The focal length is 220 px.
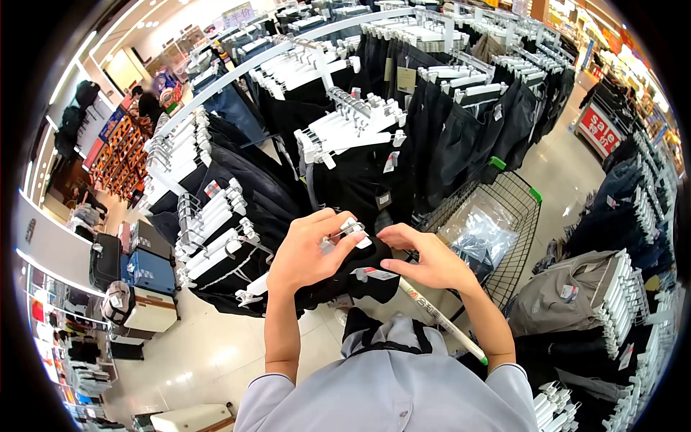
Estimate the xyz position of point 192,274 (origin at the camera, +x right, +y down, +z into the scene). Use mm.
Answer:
(-466, 126, 489)

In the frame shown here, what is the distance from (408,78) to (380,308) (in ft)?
4.56

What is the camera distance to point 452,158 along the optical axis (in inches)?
35.74

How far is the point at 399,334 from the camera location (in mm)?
519

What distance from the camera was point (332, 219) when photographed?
292 millimetres

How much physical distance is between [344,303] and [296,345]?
252 millimetres

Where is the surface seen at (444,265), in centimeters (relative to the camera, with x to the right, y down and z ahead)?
(12.7, 5.1, 29.6)

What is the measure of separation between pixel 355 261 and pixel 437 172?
83.0 centimetres

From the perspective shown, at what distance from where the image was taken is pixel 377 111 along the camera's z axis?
60.9 cm

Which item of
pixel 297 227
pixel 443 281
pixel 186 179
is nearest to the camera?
pixel 297 227

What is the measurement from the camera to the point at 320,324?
1.54m

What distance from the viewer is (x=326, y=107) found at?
61.6cm

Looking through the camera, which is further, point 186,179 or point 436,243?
point 186,179

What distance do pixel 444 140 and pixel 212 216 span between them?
89.0 centimetres

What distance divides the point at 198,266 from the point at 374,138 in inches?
24.21

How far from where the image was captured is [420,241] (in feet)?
1.01

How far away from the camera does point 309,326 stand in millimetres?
1565

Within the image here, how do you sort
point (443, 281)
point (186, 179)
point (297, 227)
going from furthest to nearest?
point (186, 179) → point (443, 281) → point (297, 227)

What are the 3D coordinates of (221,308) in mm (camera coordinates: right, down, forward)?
(-473, 275, 634)

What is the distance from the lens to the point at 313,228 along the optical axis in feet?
0.88

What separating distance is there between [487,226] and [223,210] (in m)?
1.23

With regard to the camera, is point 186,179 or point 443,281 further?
point 186,179
